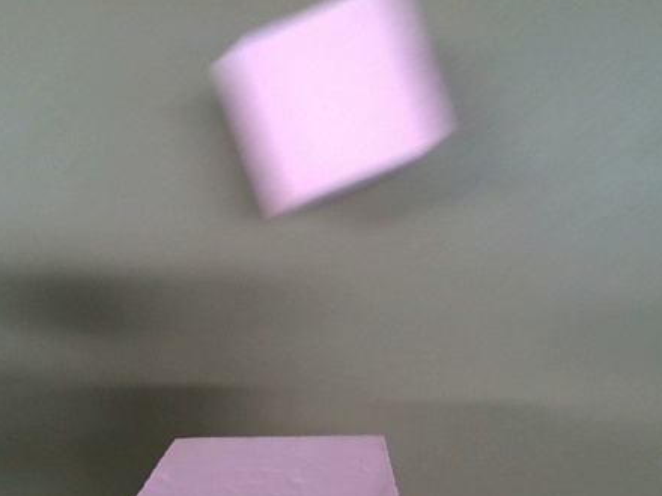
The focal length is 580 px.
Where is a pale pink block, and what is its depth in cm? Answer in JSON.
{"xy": [331, 92], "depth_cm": 20.4}
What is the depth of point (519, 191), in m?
0.263
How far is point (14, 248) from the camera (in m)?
0.282
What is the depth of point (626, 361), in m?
0.275
